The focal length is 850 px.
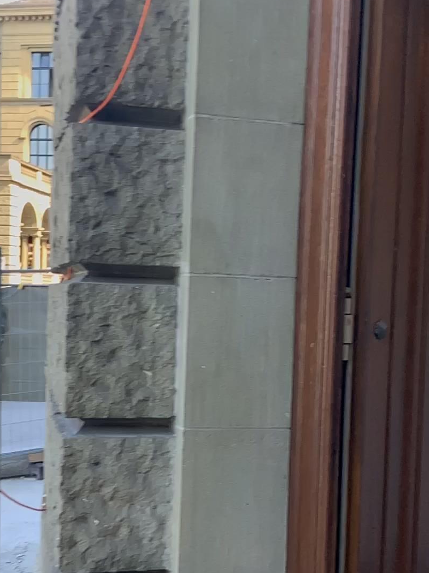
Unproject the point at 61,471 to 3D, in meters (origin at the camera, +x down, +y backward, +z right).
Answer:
(0.61, -2.76, -0.50)

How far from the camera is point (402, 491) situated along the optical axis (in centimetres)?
289

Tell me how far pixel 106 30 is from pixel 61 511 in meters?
1.58

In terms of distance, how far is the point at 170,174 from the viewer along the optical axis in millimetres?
2834

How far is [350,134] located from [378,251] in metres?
0.38

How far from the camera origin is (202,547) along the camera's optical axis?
280 centimetres

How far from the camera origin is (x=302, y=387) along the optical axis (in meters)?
2.84

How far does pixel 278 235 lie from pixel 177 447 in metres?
0.78

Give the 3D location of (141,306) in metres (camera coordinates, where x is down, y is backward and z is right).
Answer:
(0.07, -2.80, -0.24)

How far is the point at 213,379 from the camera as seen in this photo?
281 cm

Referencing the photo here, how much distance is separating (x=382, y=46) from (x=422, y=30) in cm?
23

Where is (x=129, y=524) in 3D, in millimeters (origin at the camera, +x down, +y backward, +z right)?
(788, -2789, -281)

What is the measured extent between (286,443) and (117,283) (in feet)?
2.55

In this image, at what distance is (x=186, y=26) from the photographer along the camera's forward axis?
2845mm

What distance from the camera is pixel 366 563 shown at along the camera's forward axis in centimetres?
277

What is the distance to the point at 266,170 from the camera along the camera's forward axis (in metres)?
2.84

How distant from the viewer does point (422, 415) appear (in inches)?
117
